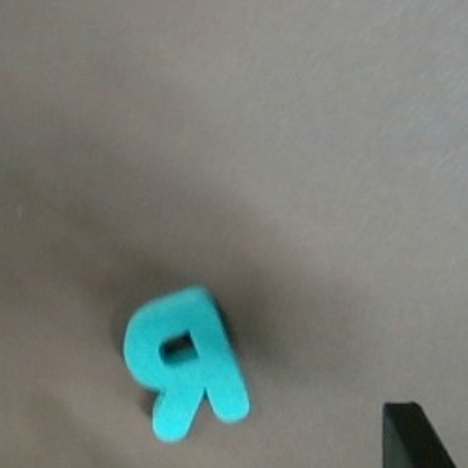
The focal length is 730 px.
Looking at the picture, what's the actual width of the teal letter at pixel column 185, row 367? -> Looks like 25 millimetres.
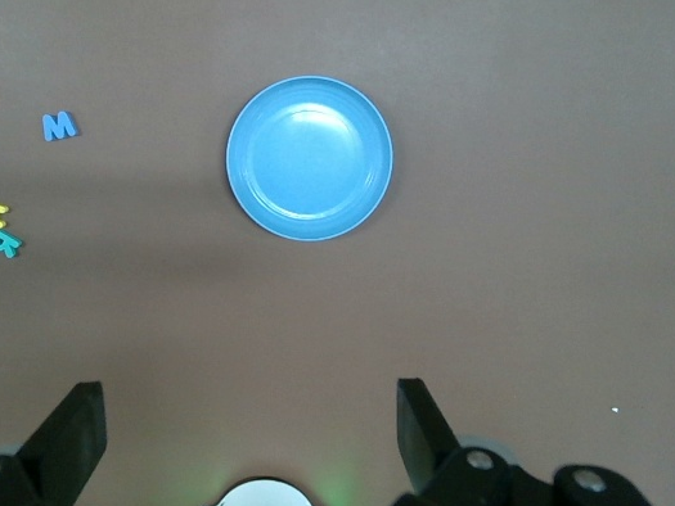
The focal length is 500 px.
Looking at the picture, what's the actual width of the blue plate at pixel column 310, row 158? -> Looks like 198 millimetres.
